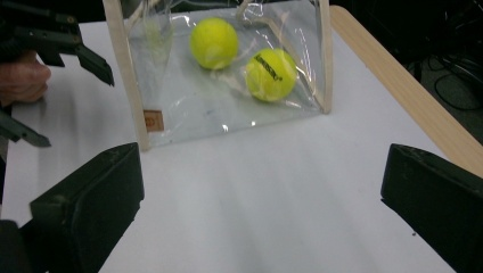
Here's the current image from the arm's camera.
**gripper aperture needed for the tennis ball at (x=213, y=39)?**
65 mm

